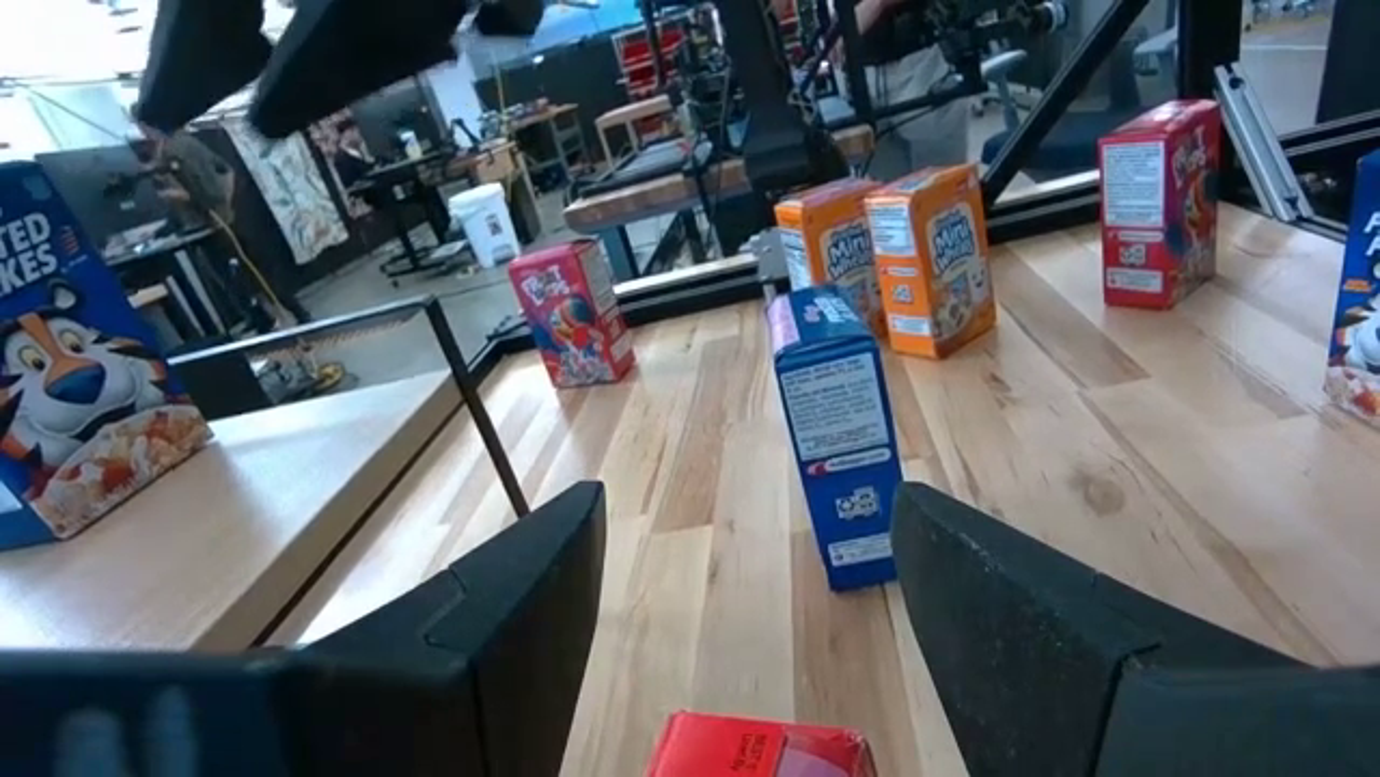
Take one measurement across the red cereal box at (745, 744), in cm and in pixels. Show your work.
Real size ≈ 3.6 cm
Edges: (658, 744), (865, 744)
Size in the image = 865 - 658 = 207 px
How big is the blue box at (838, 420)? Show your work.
Real size ≈ 13.8 cm
Edges: (812, 287), (871, 584)
Size in the image = √((871 - 812)² + (584 - 287)²) = 303 px
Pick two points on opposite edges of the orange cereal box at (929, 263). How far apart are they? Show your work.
Real size ≈ 8.1 cm
Edges: (878, 272), (987, 254)
Size in the image = √((987 - 878)² + (272 - 254)²) = 110 px
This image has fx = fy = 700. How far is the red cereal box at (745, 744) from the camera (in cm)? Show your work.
Depth = focal length × real size / size in the image = 700 × 3.6 / 207 = 12.2 cm
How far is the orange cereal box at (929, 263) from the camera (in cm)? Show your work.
Depth = focal length × real size / size in the image = 700 × 8.1 / 110 = 51.5 cm
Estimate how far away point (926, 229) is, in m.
0.471
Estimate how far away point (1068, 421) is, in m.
0.398
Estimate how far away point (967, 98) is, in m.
1.697
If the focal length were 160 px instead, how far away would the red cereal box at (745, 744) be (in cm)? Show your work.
Depth = focal length × real size / size in the image = 160 × 3.6 / 207 = 2.8 cm
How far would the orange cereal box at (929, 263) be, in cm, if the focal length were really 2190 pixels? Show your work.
Depth = focal length × real size / size in the image = 2190 × 8.1 / 110 = 161.3 cm
